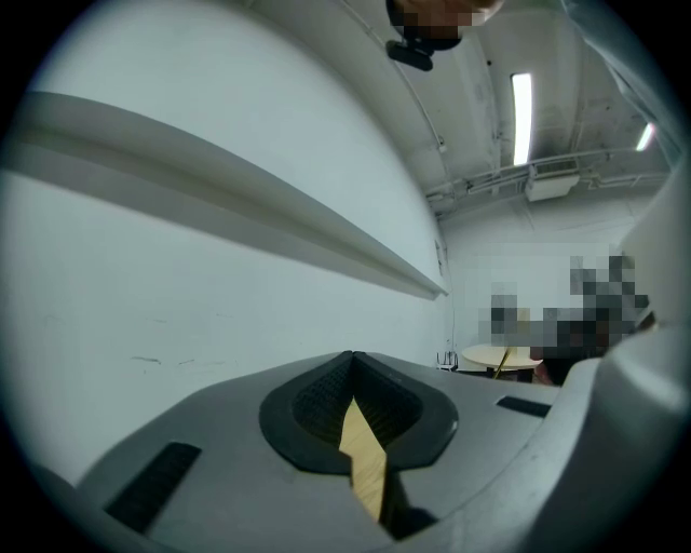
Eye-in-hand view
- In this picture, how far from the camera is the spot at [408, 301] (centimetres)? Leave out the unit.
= 144.0
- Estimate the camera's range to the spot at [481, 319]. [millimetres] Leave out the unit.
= 2268
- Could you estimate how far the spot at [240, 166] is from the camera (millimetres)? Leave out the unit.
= 320
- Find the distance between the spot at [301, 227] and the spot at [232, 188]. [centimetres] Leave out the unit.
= 28.8
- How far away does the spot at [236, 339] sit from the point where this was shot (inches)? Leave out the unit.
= 15.3
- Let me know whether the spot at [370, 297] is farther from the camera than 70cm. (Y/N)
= Y
